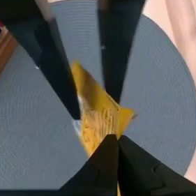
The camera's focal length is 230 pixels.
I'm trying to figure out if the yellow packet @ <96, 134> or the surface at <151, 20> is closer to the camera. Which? The yellow packet @ <96, 134> is nearer the lens.
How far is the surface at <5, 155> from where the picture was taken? Its depth is about 337 millimetres.
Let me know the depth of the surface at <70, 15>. 384 millimetres.
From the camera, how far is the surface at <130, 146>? Maybe 91 millimetres.
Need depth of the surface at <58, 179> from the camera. I'd say 336 millimetres.
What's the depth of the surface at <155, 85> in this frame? Roughly 374 millimetres.
